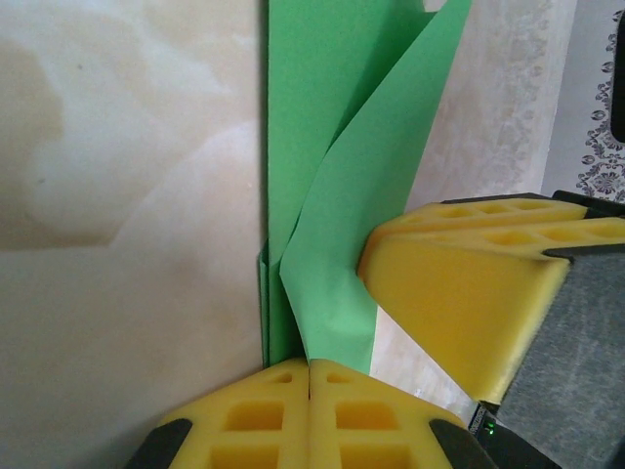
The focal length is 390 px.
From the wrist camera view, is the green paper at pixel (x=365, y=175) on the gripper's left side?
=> No
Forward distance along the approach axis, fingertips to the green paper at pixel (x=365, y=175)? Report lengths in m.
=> Something like 0.027 m.
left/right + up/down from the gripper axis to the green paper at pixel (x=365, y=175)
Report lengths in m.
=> It's 0.014 m to the right and 0.043 m up in the gripper's frame.
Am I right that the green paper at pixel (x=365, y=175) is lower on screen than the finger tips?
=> No.
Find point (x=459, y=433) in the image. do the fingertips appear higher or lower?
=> The fingertips are higher in the image.
